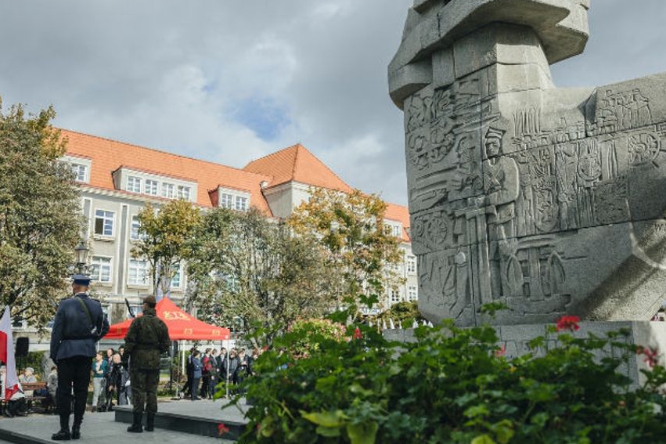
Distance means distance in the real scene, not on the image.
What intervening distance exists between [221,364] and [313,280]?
862 cm

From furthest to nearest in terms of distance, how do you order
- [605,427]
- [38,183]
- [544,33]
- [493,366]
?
[38,183], [544,33], [493,366], [605,427]

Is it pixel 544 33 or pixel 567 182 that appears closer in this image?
pixel 567 182

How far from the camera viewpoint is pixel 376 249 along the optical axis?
33.3 m

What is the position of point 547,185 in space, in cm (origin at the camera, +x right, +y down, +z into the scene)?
(233, -39, 626)

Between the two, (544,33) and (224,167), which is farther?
(224,167)

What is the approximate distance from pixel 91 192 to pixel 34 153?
1598 cm

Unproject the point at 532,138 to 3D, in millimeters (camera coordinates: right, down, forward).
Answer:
(2241, -942, 6458)

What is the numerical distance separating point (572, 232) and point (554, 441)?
15.1 ft

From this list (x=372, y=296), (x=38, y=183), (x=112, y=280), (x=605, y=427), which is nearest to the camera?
(x=605, y=427)

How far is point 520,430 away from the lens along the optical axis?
6.06ft

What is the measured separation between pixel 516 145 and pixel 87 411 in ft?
41.1

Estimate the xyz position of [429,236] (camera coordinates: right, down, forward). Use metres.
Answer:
(1.23, 0.19, 7.42)

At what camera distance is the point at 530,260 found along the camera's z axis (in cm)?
629

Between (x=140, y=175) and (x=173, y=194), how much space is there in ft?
9.17

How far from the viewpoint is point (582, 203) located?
5.94m

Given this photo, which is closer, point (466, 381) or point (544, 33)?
point (466, 381)

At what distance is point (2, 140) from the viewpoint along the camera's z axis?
21.0 metres

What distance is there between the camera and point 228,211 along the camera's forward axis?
30.5 meters

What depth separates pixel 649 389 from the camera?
2.09 meters

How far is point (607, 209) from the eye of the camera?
5743 millimetres

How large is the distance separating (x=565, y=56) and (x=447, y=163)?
2321mm

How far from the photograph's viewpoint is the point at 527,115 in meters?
6.58
